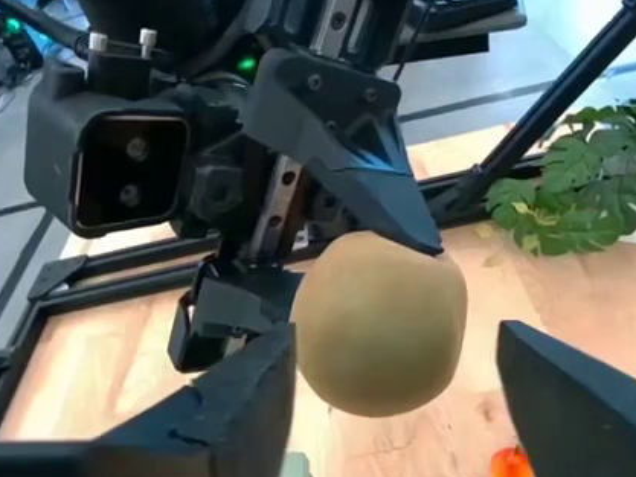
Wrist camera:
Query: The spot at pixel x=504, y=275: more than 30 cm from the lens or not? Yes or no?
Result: yes
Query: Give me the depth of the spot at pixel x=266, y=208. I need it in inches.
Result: 8.1 in
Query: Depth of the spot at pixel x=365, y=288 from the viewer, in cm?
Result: 12.1 cm
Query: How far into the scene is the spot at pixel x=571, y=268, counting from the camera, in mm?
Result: 468 mm
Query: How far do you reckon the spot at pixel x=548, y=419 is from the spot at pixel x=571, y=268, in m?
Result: 0.441 m
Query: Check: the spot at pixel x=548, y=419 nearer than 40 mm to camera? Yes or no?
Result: no
